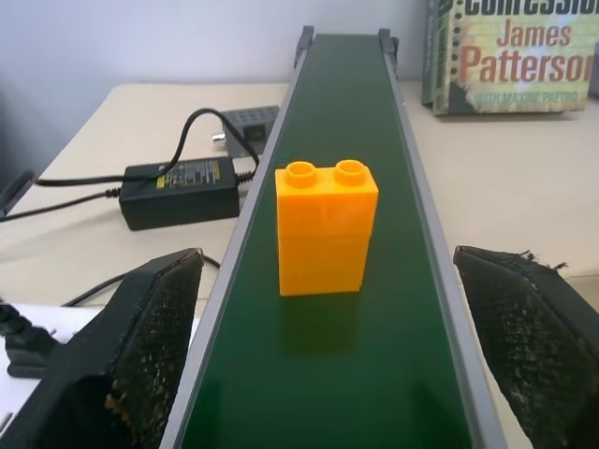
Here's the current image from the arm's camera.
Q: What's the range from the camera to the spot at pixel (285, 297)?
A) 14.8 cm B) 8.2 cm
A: A
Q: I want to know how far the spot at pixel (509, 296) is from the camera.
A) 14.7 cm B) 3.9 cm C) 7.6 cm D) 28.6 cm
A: C
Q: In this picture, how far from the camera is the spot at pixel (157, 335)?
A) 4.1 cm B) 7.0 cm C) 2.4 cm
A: B
